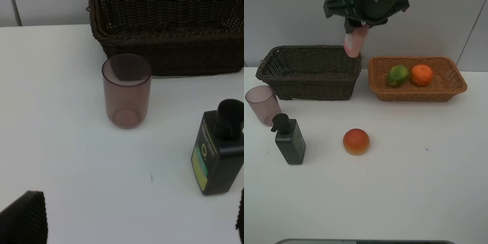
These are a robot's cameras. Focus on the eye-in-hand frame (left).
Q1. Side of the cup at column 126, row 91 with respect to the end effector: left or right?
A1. Left

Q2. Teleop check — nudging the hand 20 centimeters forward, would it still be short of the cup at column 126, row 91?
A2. Yes

